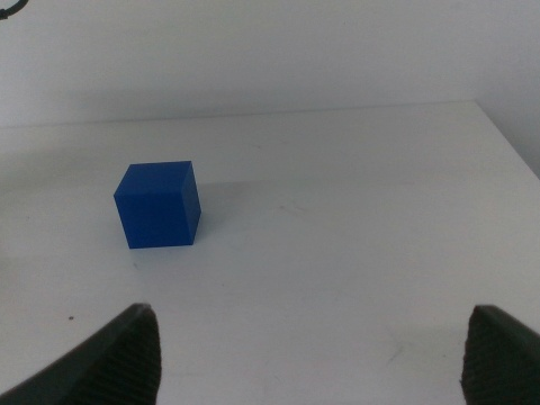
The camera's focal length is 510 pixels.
the point at [261, 100] or the blue cube @ [160, 203] nearer to camera
Answer:
The blue cube @ [160, 203]
Relative to the camera, is the point at [271, 262] farther off than the point at [380, 318]?
Answer:
Yes
What's the 3D distance the point at [225, 188] to the blue cube @ [160, 203]?
Answer:
107 mm
depth from camera for the point at [356, 97]
Answer:
635 mm
Depth of the point at [137, 128] from the viewer?
Answer:
622 mm
